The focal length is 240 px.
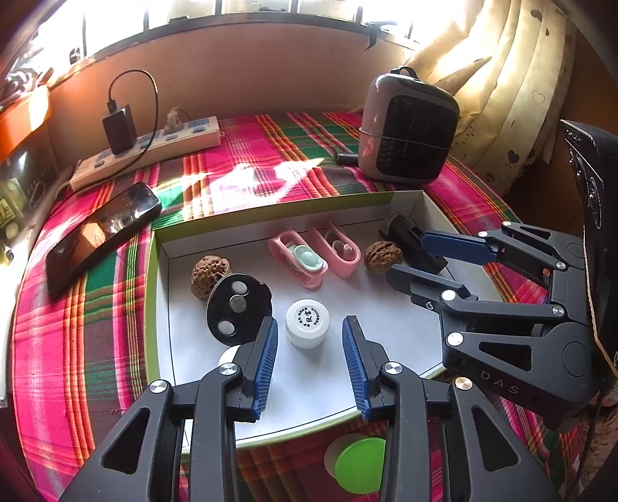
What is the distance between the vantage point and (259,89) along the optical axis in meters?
0.36

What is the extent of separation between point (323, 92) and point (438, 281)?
469mm

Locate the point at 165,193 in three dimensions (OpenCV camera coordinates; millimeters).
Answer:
(-159, -77, 222)

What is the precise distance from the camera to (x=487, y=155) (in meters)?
0.59

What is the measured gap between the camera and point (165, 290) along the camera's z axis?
15.0 cm

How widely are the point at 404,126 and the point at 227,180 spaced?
19.9 centimetres

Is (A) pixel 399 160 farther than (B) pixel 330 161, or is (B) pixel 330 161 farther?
(B) pixel 330 161

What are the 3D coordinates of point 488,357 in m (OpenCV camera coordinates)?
(0.070, 0.037, 0.068)

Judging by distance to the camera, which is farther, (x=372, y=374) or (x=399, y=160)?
(x=399, y=160)

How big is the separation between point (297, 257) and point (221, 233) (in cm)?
6.3

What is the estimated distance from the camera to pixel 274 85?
367mm

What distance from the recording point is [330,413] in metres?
0.12

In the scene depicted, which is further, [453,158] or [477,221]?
[453,158]

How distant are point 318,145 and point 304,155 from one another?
4.1cm

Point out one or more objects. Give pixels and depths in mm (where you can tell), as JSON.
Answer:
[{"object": "grey fan heater", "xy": [407, 128], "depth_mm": 207}, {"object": "black phone", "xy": [104, 231]}, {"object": "charger", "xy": [119, 131]}, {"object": "small white jar", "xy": [308, 323], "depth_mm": 136}, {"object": "green lid", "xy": [359, 463], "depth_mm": 82}, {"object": "black disc", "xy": [237, 309], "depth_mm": 129}]

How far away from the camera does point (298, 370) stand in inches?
5.34

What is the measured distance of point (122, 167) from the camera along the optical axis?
23.9cm

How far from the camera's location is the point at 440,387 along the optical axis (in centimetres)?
6.9
